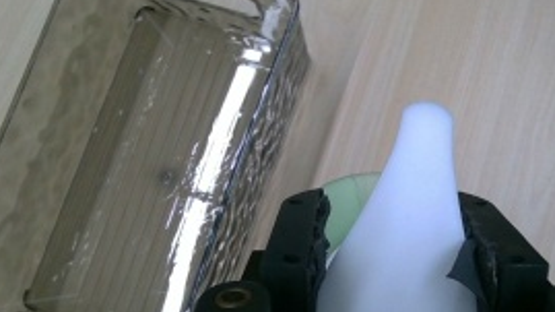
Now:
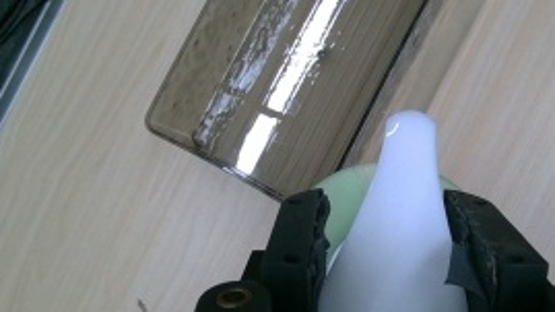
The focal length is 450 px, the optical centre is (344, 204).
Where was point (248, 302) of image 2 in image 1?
on the gripper
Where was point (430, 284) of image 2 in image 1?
moved
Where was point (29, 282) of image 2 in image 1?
out of view
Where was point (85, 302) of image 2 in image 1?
out of view
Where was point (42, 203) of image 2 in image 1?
out of view
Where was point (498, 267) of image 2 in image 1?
on the gripper
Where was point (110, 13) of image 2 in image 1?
out of view
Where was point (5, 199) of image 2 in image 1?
out of view
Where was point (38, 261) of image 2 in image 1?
out of view
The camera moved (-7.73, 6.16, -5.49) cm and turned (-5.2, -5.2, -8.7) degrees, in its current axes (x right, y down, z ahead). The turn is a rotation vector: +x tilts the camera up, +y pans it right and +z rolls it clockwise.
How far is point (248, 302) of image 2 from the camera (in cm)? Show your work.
In image 1: it moves with the camera, so can't triangulate
Depth ~ 7.2 cm
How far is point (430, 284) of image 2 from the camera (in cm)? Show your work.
In image 1: it moved, so can't triangulate
Depth ~ 9.5 cm
